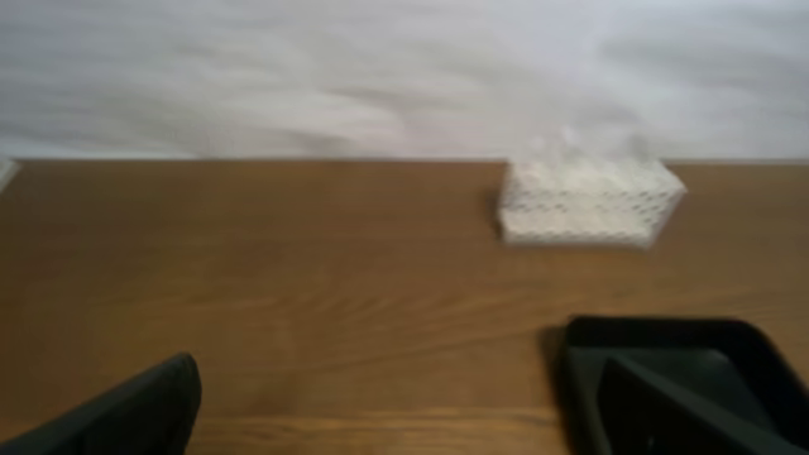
Measured against the claw, the rack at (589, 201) lies right.
In the gripper's forward direction, the gap from the tips to the rack measures 358 mm.
